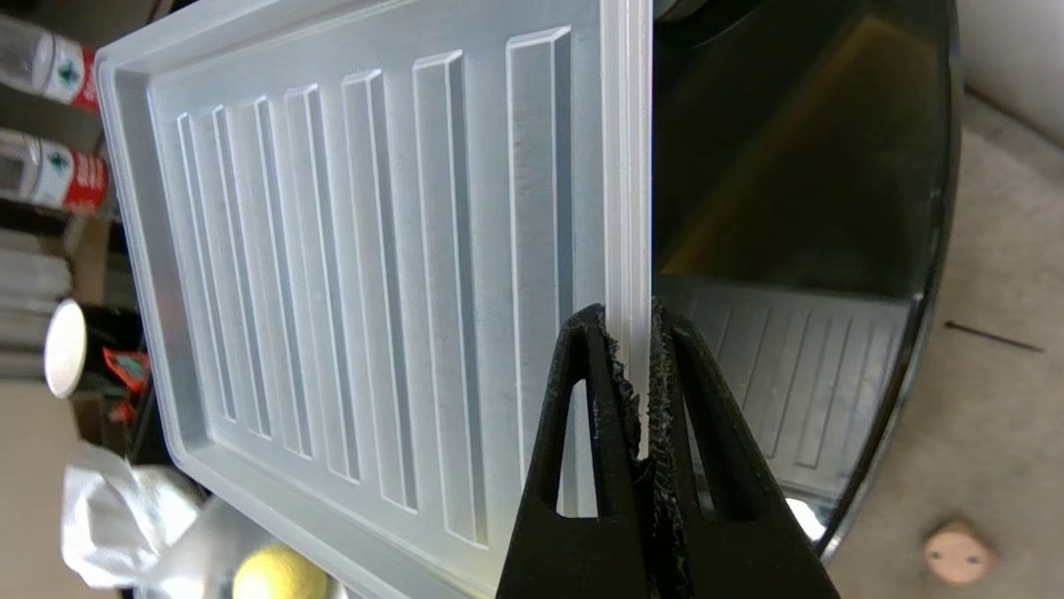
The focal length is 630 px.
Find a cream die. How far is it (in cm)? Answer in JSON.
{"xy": [958, 552], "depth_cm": 57.8}
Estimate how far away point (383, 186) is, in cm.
20.3
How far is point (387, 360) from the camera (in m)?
0.220
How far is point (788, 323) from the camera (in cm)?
31.5
